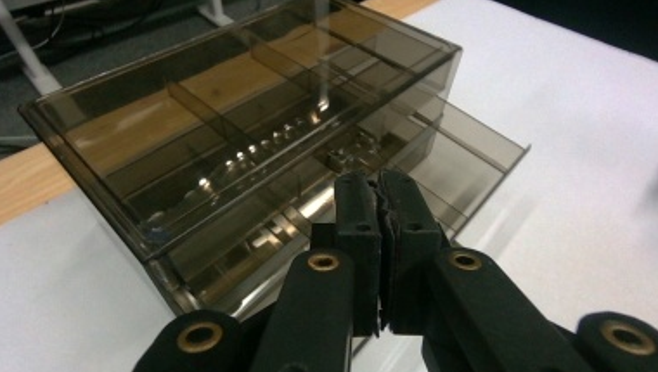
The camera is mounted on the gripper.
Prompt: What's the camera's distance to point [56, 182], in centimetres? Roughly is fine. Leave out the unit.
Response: 32

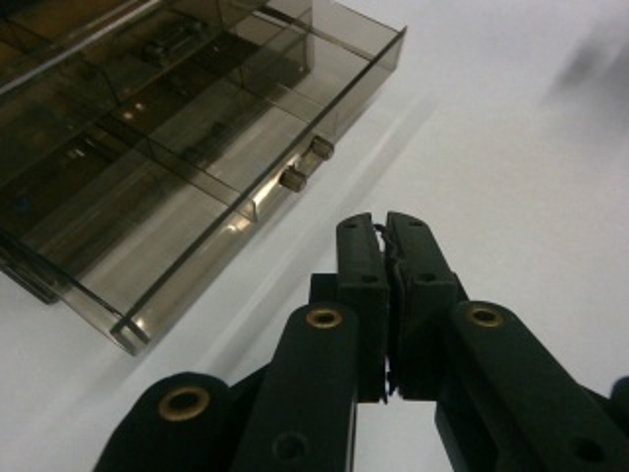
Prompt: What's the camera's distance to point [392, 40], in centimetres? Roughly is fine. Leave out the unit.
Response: 24

